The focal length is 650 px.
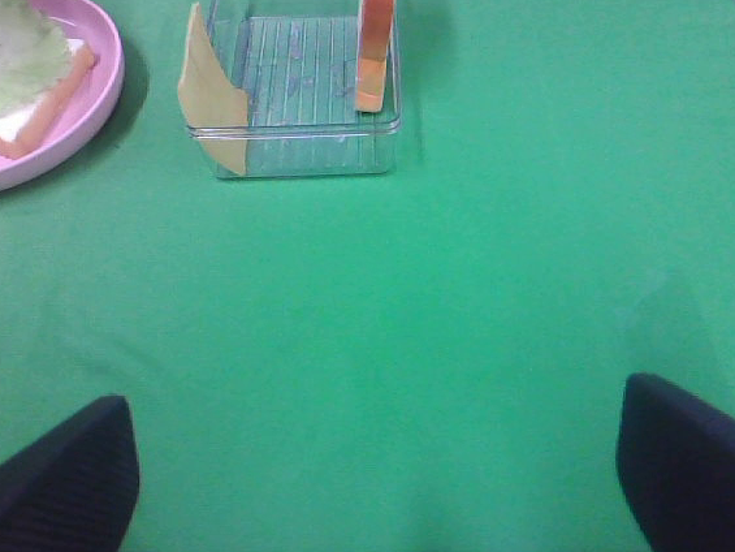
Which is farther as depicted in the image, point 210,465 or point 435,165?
point 435,165

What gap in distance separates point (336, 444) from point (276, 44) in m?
0.33

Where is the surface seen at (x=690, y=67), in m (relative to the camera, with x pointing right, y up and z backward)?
(0.238, 0.154, -0.483)

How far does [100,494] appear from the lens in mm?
106

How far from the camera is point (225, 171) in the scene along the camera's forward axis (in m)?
0.43

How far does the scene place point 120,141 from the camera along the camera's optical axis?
0.46m

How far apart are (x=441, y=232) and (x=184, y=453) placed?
197mm

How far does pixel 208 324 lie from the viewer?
0.38 m

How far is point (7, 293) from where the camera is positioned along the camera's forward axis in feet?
1.29

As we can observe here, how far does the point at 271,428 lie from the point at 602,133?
0.976 feet

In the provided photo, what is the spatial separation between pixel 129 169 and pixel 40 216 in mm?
63

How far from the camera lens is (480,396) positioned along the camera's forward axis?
349mm

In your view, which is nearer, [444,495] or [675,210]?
[444,495]

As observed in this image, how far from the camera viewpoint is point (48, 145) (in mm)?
417

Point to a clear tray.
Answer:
(295,90)

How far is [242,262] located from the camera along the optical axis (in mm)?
400

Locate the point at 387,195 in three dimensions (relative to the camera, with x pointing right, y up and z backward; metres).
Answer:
(0.013, 0.053, -0.426)

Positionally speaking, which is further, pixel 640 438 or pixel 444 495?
pixel 444 495
